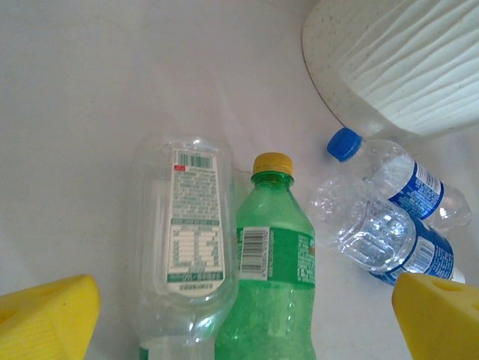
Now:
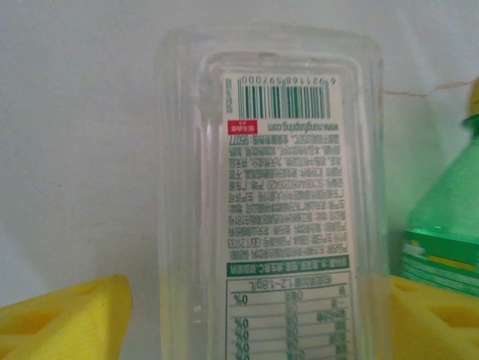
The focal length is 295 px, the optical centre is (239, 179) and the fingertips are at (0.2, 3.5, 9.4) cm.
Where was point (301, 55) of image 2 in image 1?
[201, 146]
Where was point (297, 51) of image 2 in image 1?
[200, 144]
